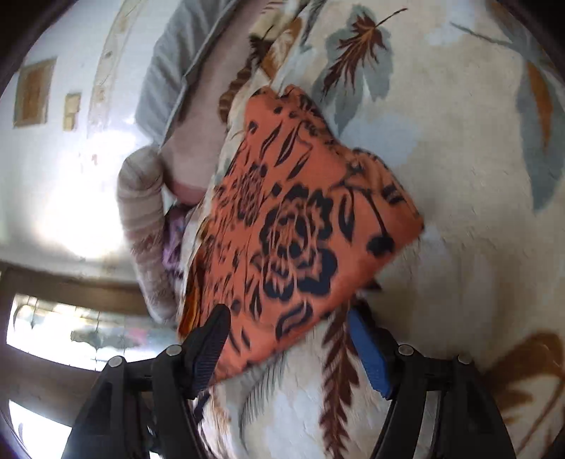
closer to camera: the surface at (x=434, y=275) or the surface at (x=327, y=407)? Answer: surface at (x=434, y=275)
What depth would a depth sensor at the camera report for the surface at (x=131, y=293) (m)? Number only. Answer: 1.120
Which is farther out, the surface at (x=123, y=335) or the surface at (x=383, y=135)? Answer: surface at (x=123, y=335)
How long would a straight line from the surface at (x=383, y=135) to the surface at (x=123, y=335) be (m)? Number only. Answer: 1.444
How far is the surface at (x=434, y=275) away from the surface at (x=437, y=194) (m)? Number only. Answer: 0.039
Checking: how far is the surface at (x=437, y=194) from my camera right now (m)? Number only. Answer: 0.084
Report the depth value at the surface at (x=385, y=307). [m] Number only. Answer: 0.102
